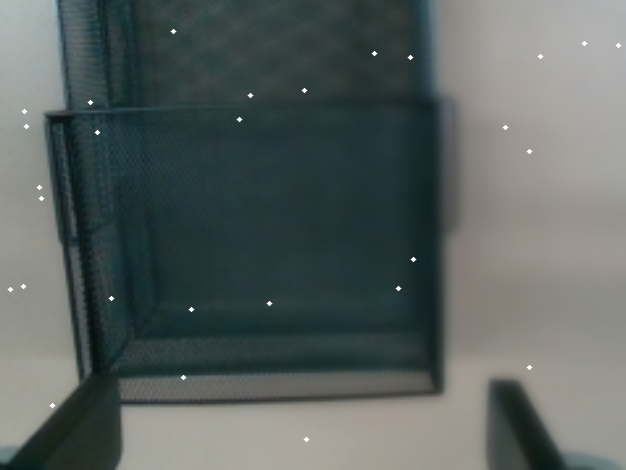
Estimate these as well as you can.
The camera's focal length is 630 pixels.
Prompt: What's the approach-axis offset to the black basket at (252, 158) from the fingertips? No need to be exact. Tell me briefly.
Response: Still 38 cm.

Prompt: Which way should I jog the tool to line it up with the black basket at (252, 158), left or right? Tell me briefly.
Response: From what I can see, left.

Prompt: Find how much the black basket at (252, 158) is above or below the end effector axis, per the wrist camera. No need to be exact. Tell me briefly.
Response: Estimate: 2 cm up.

